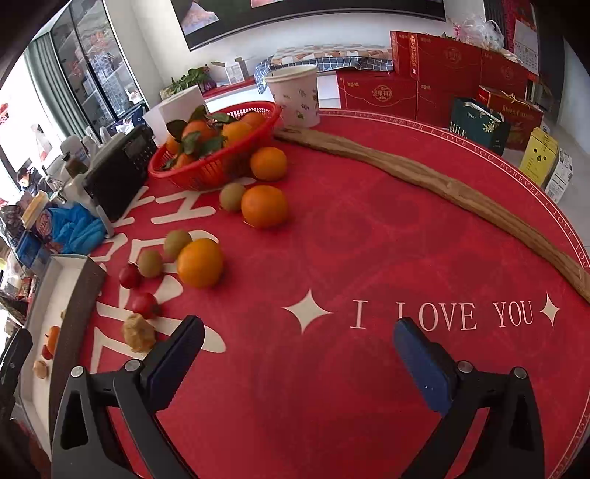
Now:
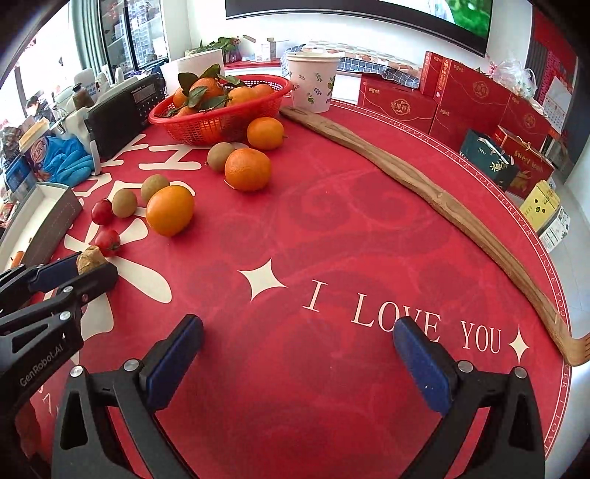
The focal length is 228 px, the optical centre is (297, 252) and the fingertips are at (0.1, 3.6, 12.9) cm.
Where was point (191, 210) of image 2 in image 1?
[221, 258]
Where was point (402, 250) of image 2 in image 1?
[427, 250]
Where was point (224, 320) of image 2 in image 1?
[281, 356]
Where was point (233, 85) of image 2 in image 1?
[224, 122]
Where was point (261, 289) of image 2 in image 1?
[309, 320]
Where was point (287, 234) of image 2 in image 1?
[319, 261]
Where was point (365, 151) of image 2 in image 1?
[368, 158]
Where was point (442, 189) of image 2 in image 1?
[448, 177]
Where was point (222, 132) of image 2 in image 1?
[225, 171]
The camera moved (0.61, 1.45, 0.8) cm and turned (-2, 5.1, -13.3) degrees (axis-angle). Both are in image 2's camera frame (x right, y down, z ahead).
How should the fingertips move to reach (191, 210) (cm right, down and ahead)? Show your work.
In image 1: (221, 258)
Lens distortion: too large to triangulate
Depth by eye: about 14.3 cm
Right of the camera: about -7.3 cm
Down from the camera: about -2.9 cm
From the fingertips = (right, down, depth) - fingertips = (-7.3, -2.9, 14.3) - (0.1, 3.6, 12.9) = (-7.4, -6.5, 1.4) cm
If I closed now, would that point be between the fingertips? no
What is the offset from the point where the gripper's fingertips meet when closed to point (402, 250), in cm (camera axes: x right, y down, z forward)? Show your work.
In image 1: (427, 250)
Lens distortion: too large to triangulate
Depth by eye: about 14.2 cm
Right of the camera: about 7.1 cm
Down from the camera: about -0.2 cm
From the fingertips = (right, down, depth) - fingertips = (7.1, -0.2, 14.2) - (0.1, 3.6, 12.9) = (7.0, -3.8, 1.3) cm
If I closed now, would that point be between the fingertips? no
